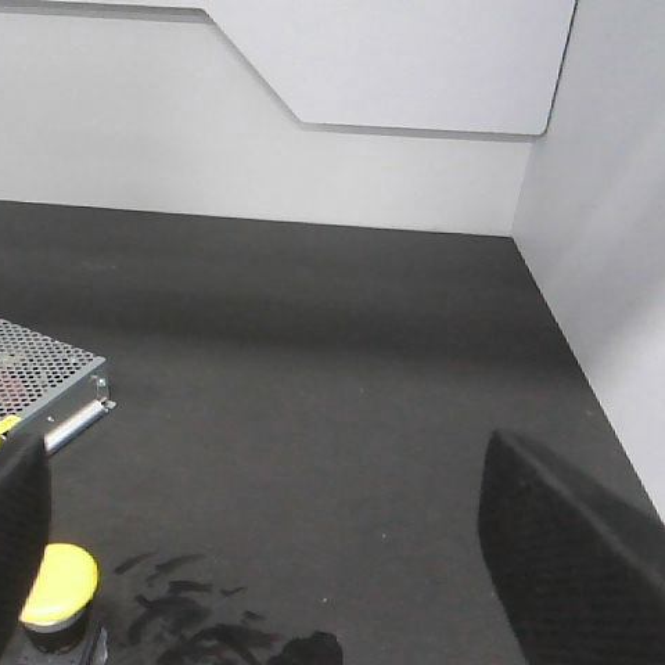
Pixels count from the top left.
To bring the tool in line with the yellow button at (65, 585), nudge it left.
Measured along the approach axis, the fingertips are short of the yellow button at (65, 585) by 13.1 centimeters.
